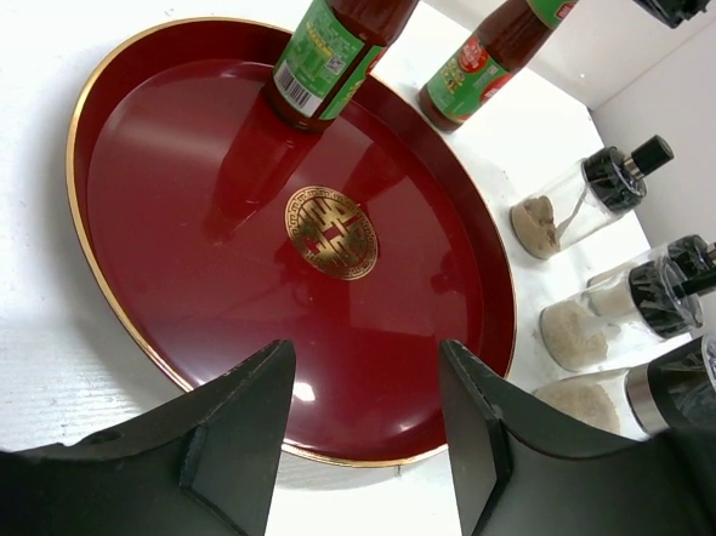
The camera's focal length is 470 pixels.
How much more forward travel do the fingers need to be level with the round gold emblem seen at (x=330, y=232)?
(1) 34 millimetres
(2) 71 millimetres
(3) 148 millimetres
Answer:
3
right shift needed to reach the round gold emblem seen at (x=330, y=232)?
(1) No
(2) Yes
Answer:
1
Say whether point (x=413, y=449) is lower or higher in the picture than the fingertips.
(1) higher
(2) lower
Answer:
2
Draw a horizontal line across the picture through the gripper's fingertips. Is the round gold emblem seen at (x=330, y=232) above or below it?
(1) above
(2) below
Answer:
1
